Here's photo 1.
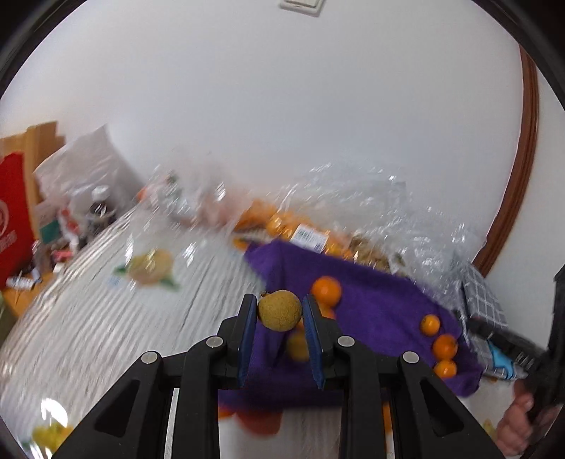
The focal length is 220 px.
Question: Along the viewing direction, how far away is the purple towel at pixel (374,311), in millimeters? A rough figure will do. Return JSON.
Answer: {"estimate_mm": 287}

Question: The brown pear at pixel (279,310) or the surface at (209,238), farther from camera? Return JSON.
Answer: {"estimate": "surface at (209,238)"}

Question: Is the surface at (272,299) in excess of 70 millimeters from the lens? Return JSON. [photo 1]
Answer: {"estimate": true}

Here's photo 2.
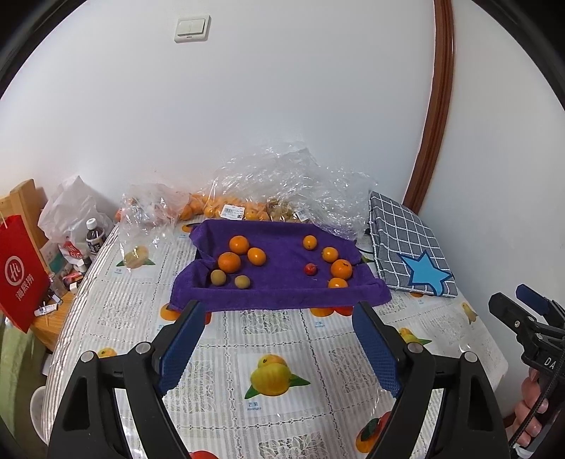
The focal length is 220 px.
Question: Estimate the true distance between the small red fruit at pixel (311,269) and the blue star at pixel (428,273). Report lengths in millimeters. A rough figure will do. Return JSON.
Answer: {"estimate_mm": 310}

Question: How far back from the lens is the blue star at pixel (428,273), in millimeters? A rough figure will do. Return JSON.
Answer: {"estimate_mm": 439}

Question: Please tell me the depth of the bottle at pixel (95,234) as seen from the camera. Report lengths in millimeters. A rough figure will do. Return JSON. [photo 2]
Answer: {"estimate_mm": 403}

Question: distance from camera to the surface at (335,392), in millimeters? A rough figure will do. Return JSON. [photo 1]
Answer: {"estimate_mm": 141}

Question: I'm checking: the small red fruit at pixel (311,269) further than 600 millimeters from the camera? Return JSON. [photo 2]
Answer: {"estimate": false}

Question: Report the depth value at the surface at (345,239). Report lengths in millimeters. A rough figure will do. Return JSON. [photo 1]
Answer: {"estimate_mm": 394}

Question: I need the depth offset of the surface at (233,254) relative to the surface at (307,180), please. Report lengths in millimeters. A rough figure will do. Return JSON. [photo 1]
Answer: {"estimate_mm": -87}

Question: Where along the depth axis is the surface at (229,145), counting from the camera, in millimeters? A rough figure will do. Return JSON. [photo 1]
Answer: {"estimate_mm": 411}

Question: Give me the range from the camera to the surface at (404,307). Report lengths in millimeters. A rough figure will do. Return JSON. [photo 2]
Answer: {"estimate_mm": 374}

